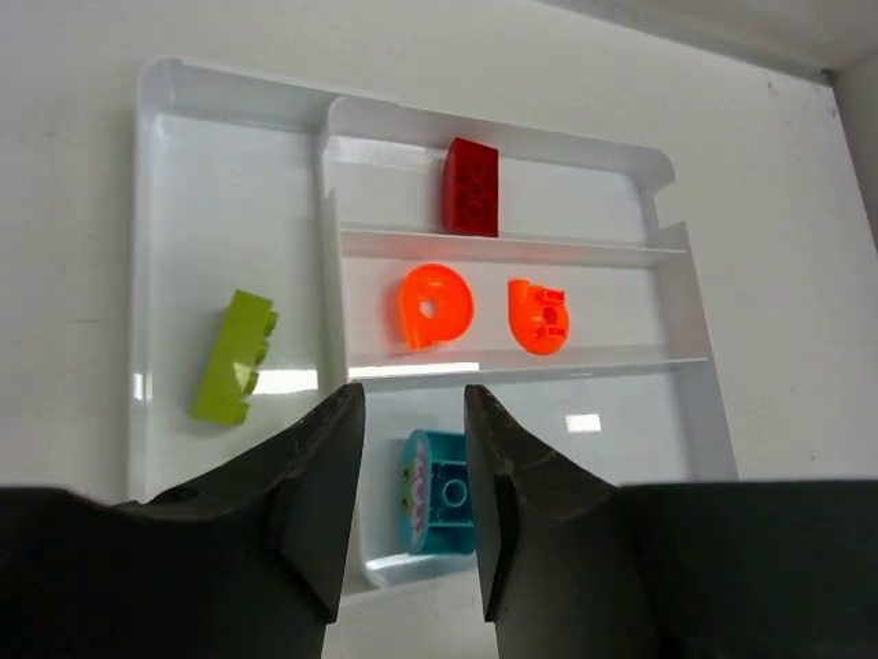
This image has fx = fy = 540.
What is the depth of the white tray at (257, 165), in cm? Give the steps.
Real size: about 37.0 cm
Edge pixels: (134, 295), (722, 406)
Apparent size = sqrt((722 - 134)^2 + (406 - 295)^2) = 598 px
Distance = focal length * real size / apparent size = 540 * 37.0 / 598 = 33.4 cm
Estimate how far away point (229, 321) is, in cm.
25.4
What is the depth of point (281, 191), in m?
0.311
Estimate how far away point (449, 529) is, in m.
0.271
